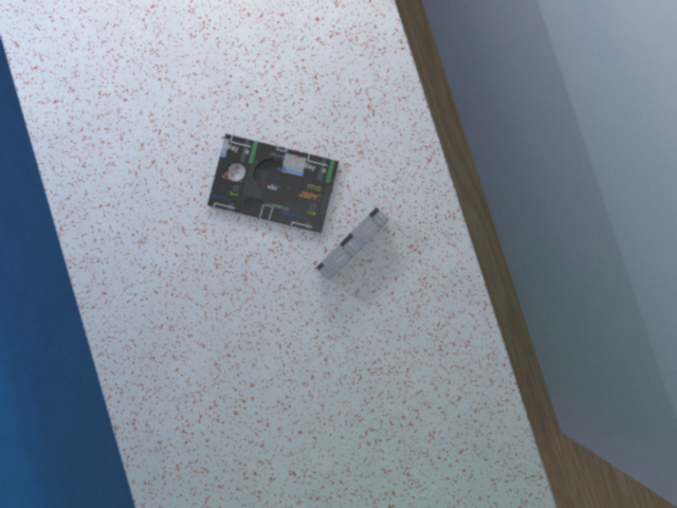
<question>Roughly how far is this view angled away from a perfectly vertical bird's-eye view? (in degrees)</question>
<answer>3</answer>
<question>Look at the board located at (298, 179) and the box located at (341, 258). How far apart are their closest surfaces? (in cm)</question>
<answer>3.0</answer>
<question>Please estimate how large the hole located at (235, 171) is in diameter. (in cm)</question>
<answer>2.7</answer>
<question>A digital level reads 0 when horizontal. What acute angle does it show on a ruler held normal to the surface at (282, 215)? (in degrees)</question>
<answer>90</answer>
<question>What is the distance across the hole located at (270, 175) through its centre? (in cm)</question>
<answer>4.6</answer>
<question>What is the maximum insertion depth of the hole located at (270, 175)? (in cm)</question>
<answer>0.8</answer>
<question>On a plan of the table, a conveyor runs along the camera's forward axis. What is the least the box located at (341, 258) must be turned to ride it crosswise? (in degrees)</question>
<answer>45</answer>
